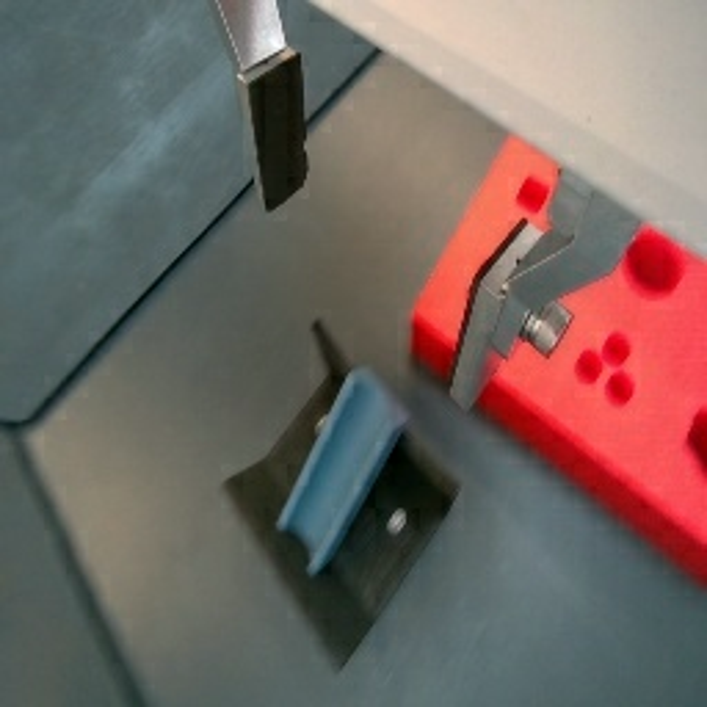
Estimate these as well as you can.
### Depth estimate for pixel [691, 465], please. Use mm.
250 mm.

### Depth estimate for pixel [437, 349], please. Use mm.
312 mm.

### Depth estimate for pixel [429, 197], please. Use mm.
388 mm.

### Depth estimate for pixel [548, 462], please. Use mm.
309 mm.

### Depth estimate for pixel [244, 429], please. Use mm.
347 mm.

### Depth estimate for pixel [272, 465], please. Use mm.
329 mm.

